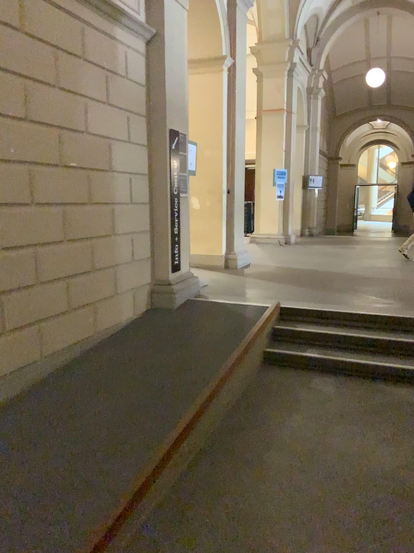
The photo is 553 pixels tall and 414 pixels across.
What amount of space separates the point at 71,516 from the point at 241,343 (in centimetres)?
195

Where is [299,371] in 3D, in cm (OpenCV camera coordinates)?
(82, 86, 408)

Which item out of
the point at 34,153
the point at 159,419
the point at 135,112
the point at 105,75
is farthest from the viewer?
the point at 135,112

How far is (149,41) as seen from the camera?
181 inches

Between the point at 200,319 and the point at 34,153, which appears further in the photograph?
the point at 200,319

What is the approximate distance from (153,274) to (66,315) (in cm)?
144

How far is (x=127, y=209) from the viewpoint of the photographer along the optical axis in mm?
4375

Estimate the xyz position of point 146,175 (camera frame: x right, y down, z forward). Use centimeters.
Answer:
(-63, -102, 470)

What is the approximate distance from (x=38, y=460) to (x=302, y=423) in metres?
1.69

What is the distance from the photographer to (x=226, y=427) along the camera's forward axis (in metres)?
3.08

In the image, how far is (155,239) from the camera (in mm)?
4910

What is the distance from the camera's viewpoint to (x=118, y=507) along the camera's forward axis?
2.02 metres

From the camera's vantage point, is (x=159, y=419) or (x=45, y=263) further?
(x=45, y=263)

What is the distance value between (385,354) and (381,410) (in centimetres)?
98

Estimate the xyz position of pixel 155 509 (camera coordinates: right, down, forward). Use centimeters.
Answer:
(-26, 116, 227)

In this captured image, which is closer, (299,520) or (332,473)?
(299,520)

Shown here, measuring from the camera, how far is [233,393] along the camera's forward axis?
3.43 meters

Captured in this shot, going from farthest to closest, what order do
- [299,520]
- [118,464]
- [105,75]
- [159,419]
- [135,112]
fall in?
[135,112] > [105,75] > [159,419] > [118,464] > [299,520]

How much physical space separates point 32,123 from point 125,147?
4.05ft

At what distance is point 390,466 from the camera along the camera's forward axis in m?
2.64

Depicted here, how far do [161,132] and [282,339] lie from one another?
8.23ft

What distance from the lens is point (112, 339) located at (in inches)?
160

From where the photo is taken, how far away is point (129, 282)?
448cm
